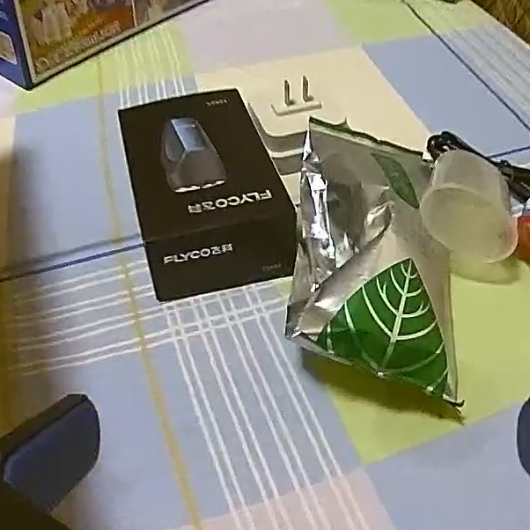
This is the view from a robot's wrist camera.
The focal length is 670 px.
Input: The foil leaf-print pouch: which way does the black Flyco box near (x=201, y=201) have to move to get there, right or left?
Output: right
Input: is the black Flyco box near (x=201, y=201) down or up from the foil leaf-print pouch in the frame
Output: up
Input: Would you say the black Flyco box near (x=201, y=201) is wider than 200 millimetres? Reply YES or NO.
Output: NO
